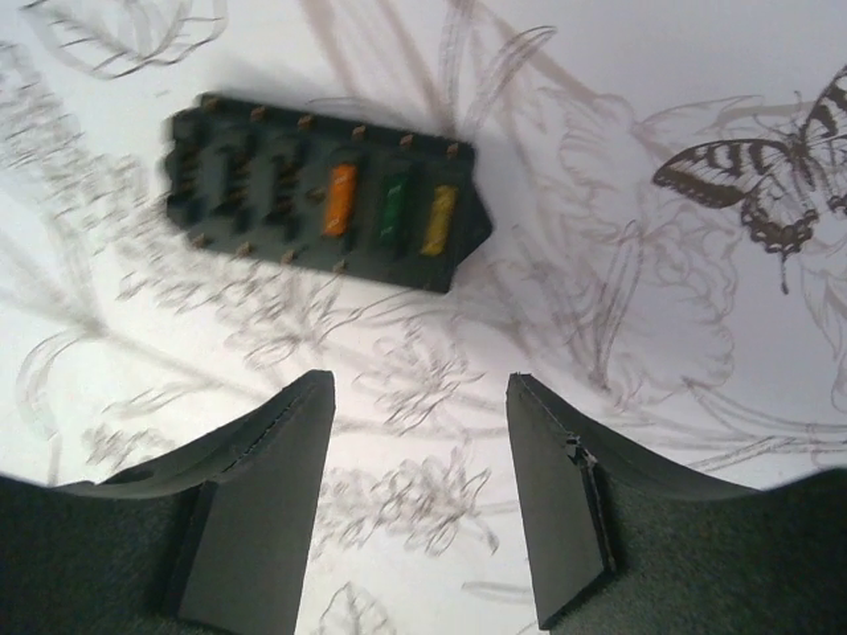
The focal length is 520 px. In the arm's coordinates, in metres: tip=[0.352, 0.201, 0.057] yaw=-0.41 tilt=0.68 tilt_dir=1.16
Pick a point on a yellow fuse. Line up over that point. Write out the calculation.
Yellow fuse: at (445, 192)
Going straight down, the gripper lands at: (413, 344)
Error right in the image ≈ 0.010 m
Error up in the image ≈ 0.054 m
Image right, in the arm's axes = (cos(yaw), sin(yaw)) = (cos(-0.41), sin(-0.41)) = (0.917, -0.399)
Image up, in the arm's axes = (-sin(yaw), cos(yaw)) = (0.399, 0.917)
Move = error right · image right + error up · image up = 0.010 · (0.917, -0.399) + 0.054 · (0.399, 0.917) = (0.031, 0.046) m
Goal = tip + move = (0.352, 0.201) + (0.031, 0.046) = (0.383, 0.247) m
Length of the move = √(0.031² + 0.046²) = 0.055 m
Already lined up (within 0.02 m)? 0.055 ≥ 0.02, so no
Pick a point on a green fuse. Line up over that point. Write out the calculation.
Green fuse: at (395, 184)
Going straight down, the gripper lands at: (413, 344)
Error right in the image ≈ -0.004 m
Error up in the image ≈ 0.056 m
Image right, in the arm's axes = (cos(yaw), sin(yaw)) = (cos(-0.41), sin(-0.41)) = (0.917, -0.399)
Image up, in the arm's axes = (-sin(yaw), cos(yaw)) = (0.399, 0.917)
Move = error right · image right + error up · image up = -0.004 · (0.917, -0.399) + 0.056 · (0.399, 0.917) = (0.019, 0.053) m
Goal = tip + move = (0.352, 0.201) + (0.019, 0.053) = (0.371, 0.254) m
Length of the move = √(0.019² + 0.053²) = 0.056 m
Already lined up (within 0.02 m)? 0.056 ≥ 0.02, so no
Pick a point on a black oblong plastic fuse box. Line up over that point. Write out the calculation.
Black oblong plastic fuse box: at (298, 188)
Going straight down, the gripper lands at: (413, 344)
Error right in the image ≈ -0.033 m
Error up in the image ≈ 0.056 m
Image right, in the arm's axes = (cos(yaw), sin(yaw)) = (cos(-0.41), sin(-0.41)) = (0.917, -0.399)
Image up, in the arm's axes = (-sin(yaw), cos(yaw)) = (0.399, 0.917)
Move = error right · image right + error up · image up = -0.033 · (0.917, -0.399) + 0.056 · (0.399, 0.917) = (-0.008, 0.065) m
Goal = tip + move = (0.352, 0.201) + (-0.008, 0.065) = (0.344, 0.266) m
Length of the move = √((-0.008)² + 0.065²) = 0.065 m
Already lined up (within 0.02 m)? 0.065 ≥ 0.02, so no
